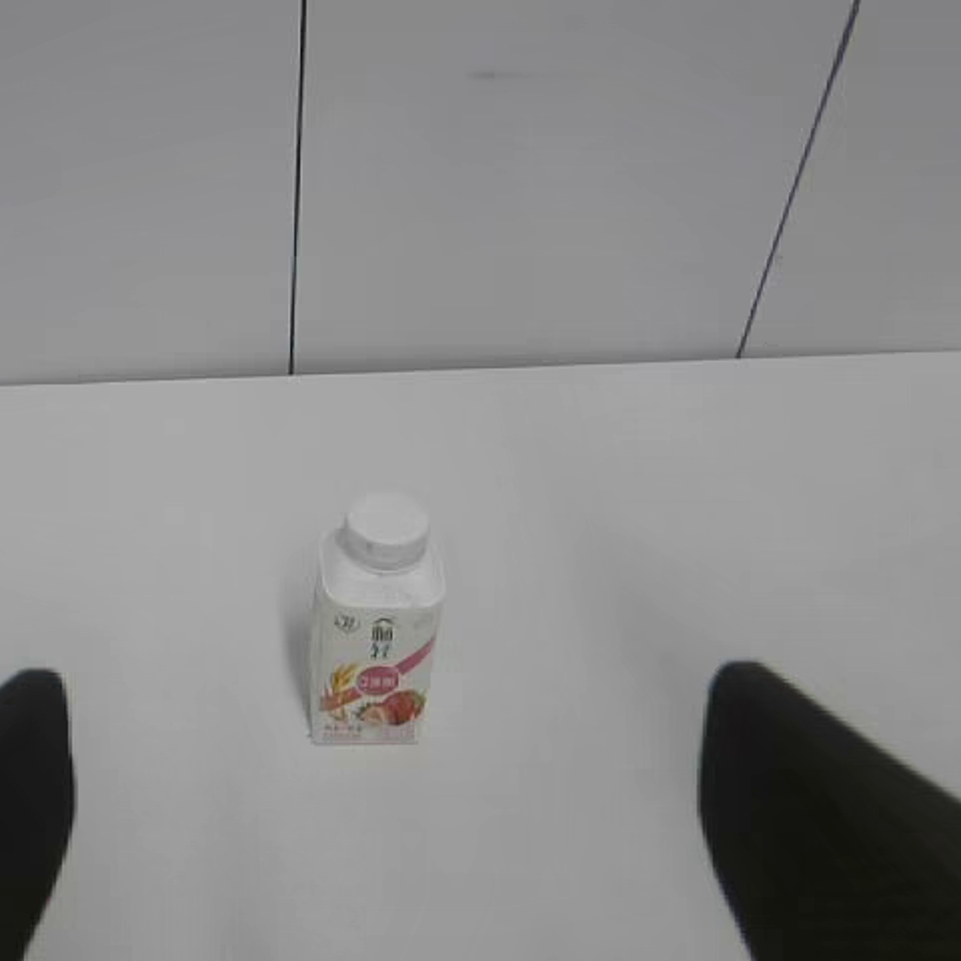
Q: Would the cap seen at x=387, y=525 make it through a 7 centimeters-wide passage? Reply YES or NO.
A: YES
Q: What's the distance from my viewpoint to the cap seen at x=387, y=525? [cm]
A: Depth: 44.3 centimeters.
